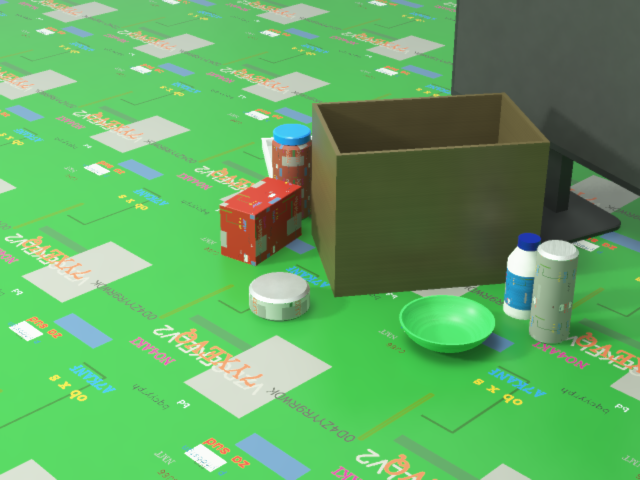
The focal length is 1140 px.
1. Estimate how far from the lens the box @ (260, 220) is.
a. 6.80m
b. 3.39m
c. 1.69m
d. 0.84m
c
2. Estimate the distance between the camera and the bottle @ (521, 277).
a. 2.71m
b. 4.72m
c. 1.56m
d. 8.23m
c
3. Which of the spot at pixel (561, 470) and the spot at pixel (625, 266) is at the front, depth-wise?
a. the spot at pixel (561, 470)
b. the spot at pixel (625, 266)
a
